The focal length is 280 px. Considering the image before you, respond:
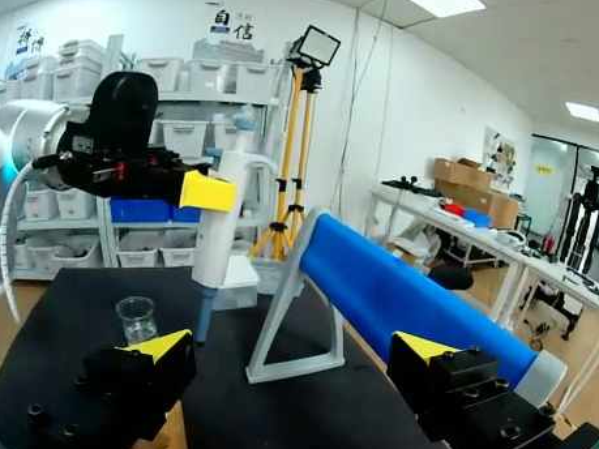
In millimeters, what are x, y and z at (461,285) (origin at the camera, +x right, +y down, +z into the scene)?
(907, 327, 1322)

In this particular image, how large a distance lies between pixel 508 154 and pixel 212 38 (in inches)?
181.52

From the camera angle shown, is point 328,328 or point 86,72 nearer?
point 328,328

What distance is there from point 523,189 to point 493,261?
2.57m

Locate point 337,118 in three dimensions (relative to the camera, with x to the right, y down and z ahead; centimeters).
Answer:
(36.0, -101.2, 246.7)

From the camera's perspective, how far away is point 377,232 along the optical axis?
299.8cm

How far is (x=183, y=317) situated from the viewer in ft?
1.62

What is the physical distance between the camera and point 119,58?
123.6 centimetres

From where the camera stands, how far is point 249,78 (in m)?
1.60

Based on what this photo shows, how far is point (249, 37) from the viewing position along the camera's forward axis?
1934 mm

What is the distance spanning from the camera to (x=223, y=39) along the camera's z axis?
73.61 inches

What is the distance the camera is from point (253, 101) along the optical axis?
1638mm

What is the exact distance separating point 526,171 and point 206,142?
5.73 metres

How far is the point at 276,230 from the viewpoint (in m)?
1.81

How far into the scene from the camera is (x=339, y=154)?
2.60 metres

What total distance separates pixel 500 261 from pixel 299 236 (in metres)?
3.90

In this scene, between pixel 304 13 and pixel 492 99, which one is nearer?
pixel 304 13

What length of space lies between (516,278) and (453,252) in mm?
1667

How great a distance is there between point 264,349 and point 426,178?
3266 millimetres

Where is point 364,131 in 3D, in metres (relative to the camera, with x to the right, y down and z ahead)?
(0.656, -0.944, 2.615)

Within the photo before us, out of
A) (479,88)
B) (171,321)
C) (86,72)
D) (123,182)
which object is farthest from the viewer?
(479,88)

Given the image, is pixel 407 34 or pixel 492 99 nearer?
pixel 407 34

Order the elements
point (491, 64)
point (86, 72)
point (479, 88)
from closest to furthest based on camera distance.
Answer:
1. point (86, 72)
2. point (491, 64)
3. point (479, 88)
